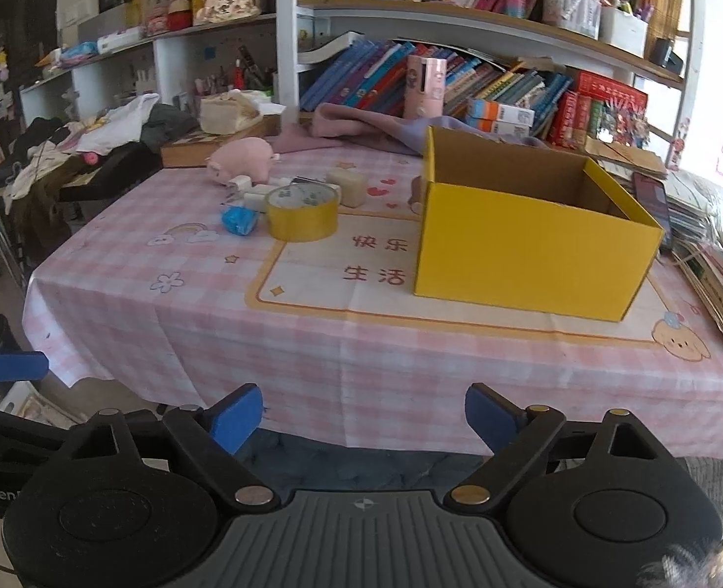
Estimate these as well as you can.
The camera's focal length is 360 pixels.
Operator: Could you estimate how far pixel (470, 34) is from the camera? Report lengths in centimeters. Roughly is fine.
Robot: 74 cm
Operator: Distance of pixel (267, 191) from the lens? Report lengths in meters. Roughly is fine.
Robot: 0.48 m
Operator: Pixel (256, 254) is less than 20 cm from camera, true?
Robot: No
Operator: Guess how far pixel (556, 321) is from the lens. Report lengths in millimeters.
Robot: 331 mm
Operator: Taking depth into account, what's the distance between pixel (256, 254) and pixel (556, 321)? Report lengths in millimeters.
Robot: 328 mm
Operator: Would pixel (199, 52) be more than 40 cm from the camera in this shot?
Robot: Yes
